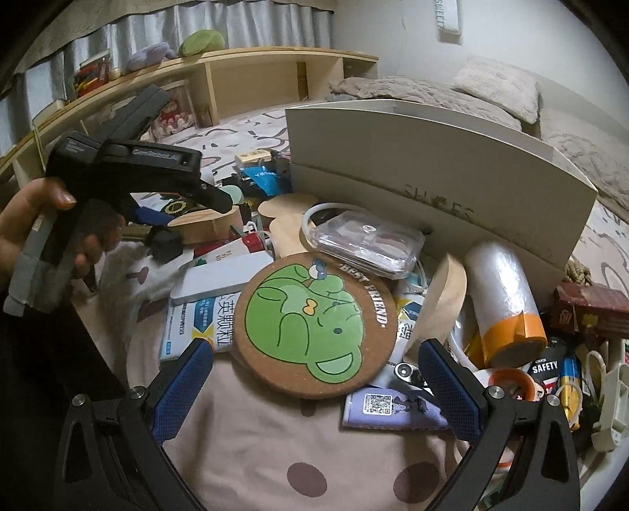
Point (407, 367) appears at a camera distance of 11.8 centimeters.
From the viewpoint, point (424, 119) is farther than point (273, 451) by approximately 4.3 centimeters.
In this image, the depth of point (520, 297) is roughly 10.3 centimeters.
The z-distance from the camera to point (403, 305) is 15.1 centimeters.
